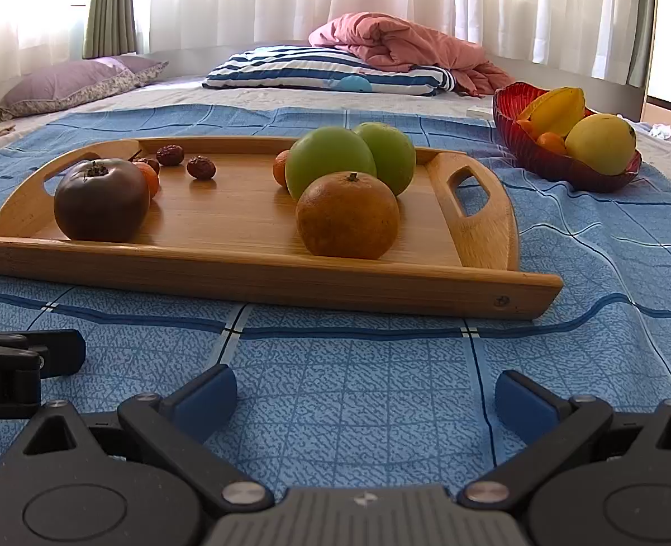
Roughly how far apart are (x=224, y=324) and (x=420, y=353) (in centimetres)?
8.8

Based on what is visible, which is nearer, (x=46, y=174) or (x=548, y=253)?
(x=548, y=253)

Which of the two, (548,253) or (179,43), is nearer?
(548,253)

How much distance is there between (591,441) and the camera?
6.7 cm

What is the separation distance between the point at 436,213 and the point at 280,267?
0.149 meters

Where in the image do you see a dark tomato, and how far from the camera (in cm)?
(101,199), 21.2 cm

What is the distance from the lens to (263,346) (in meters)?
0.174

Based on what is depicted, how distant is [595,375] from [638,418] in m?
0.089

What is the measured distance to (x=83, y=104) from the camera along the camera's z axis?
1.080 metres

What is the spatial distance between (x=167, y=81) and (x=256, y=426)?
1.706m

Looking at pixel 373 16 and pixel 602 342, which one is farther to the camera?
pixel 373 16

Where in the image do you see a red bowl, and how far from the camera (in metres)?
(556, 162), 0.406 metres

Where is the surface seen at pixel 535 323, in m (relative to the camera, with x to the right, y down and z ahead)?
(0.099, 0.025, 0.190)

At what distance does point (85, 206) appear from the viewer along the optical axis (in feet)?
0.689

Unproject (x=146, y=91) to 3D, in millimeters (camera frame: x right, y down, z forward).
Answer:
(-655, -611, 1220)

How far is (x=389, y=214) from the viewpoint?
0.667 ft

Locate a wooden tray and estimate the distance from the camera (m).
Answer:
[238,274], 0.191 m

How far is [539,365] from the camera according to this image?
0.164 metres

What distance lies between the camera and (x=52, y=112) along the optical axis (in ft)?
3.225

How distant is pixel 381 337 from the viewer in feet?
0.596

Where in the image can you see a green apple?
(328,162)
